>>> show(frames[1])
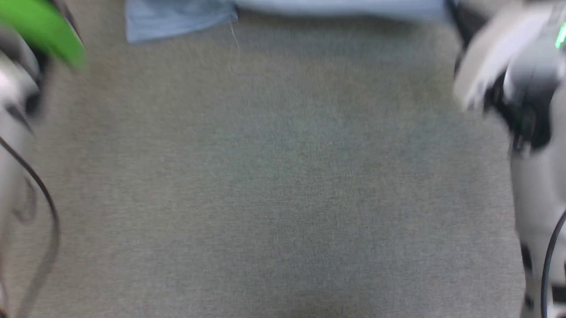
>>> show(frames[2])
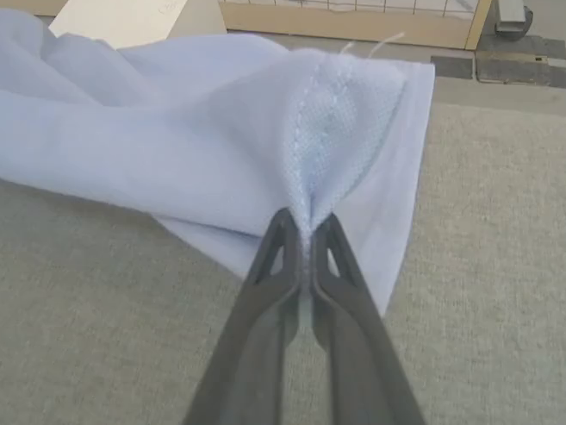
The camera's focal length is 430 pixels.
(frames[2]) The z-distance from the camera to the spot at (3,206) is 0.24m.
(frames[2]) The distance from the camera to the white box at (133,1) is 0.65m.
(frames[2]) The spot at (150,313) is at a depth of 0.20m.
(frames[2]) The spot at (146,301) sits 0.20m from the camera.
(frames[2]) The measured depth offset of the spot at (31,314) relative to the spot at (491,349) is 0.03m.
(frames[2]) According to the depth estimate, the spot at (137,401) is 0.18m from the camera.
